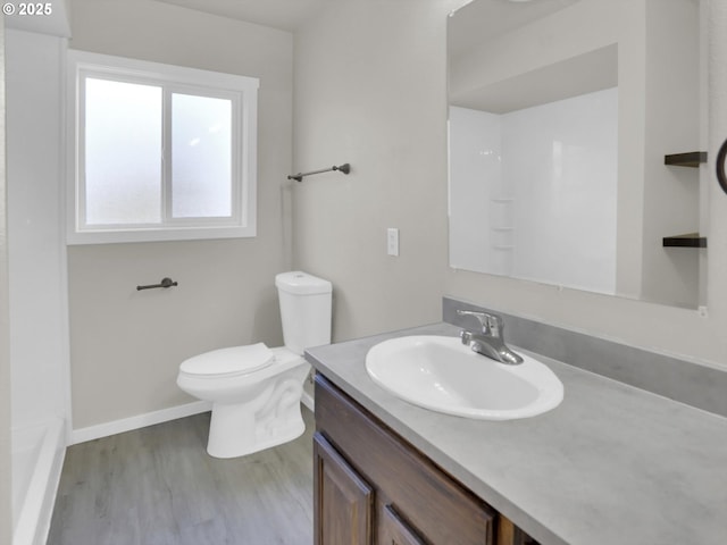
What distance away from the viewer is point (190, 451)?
7.75 feet

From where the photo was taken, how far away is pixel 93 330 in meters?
2.46

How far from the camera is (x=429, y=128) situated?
170 cm

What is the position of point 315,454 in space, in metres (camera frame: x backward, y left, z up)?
(-1.27, 0.13, -0.51)

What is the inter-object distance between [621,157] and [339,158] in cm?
153

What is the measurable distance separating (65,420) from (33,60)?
5.93 feet

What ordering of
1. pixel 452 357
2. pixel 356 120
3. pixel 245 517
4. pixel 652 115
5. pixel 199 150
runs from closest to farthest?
pixel 652 115, pixel 452 357, pixel 245 517, pixel 356 120, pixel 199 150

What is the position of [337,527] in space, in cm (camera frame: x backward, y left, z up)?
(-115, 6, -64)

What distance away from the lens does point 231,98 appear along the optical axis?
283cm

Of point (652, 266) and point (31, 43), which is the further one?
point (31, 43)

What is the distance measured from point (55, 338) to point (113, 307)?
12.0 inches

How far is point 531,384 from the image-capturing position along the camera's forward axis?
1038 mm

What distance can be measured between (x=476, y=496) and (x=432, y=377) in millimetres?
576

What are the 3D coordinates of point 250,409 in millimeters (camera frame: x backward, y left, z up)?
(-2344, 581, -704)

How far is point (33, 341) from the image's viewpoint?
229 cm

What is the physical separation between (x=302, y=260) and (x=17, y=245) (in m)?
1.45

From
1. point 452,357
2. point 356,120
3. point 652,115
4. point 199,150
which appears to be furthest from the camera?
point 199,150

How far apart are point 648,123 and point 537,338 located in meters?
0.59

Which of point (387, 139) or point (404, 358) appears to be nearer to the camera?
point (404, 358)

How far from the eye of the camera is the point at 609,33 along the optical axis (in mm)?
1068

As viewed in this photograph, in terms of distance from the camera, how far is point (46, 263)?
7.51 ft

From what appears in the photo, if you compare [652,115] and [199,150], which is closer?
[652,115]

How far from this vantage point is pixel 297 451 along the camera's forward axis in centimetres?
236
